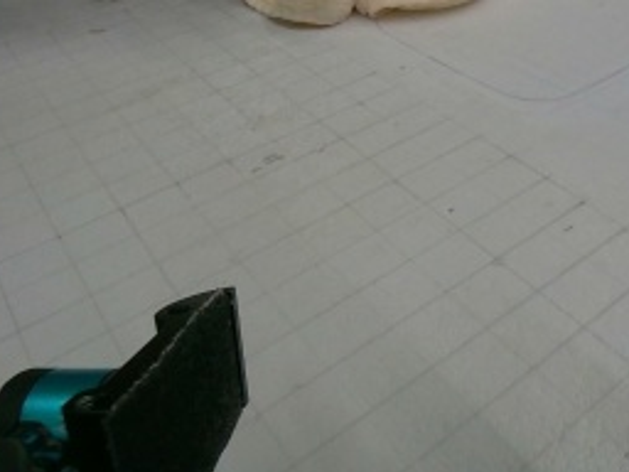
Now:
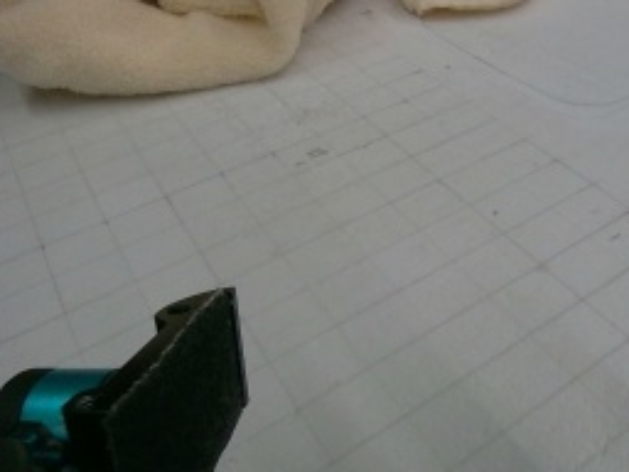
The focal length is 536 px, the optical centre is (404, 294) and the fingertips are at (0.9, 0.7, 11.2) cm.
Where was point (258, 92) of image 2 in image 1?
[212, 99]
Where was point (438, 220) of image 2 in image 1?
[395, 219]
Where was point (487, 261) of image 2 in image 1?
[444, 258]
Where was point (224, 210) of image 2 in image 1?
[180, 219]
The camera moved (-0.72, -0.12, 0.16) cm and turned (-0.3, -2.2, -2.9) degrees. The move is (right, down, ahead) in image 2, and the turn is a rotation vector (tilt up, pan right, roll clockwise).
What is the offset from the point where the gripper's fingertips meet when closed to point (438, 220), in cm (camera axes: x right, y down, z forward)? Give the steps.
In image 1: (395, 219)
Lens distortion: small
Corrected for the turn = (395, 219) rotated by (0.3, 2.2, 2.9) degrees = (419, 216)
Shift in x = 419 - 438 = -19 px
Pixels from centre = 419 - 404 = 15 px
Depth = (focal length · move right - pixels from centre · move ahead) / shift = (536 · (-0.72) - 15 · 0.16) / (-19) = (-385.92 - 2.4) / (-19) = -388.32 / (-19) = 20.4 cm
Right of the camera = (x - centre x) · depth / focal length = (438 - 404) · 20.4 / 536 = 1.3 cm
Down from the camera = (y - centre y) · depth / focal length = (220 - 294) · 20.4 / 536 = -2.8 cm
From the fingertips = (right, down, depth) - fingertips = (1.3, -2.8, 20.4) - (0.9, 0.7, 11.2) = (0.4, -3.5, 9.2) cm
Between the fingers? no
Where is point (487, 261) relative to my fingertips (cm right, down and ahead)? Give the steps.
In image 1: (444, 258)
Lens distortion: small
Corrected for the turn = (444, 258) rotated by (0.3, 2.2, 2.9) degrees = (467, 258)
Shift in x = 467 - 487 = -20 px
Pixels from centre = 467 - 404 = 63 px
Depth = (focal length · move right - pixels from centre · move ahead) / shift = (536 · (-0.72) - 63 · 0.16) / (-20) = (-385.92 - 10.08) / (-20) = -396 / (-20) = 19.8 cm
Right of the camera = (x - centre x) · depth / focal length = (487 - 404) · 19.8 / 536 = 3.1 cm
Down from the camera = (y - centre y) · depth / focal length = (261 - 294) · 19.8 / 536 = -1.2 cm
From the fingertips = (right, down, depth) - fingertips = (3.1, -1.2, 19.8) - (0.9, 0.7, 11.2) = (2.2, -1.9, 8.6) cm
Between the fingers? no
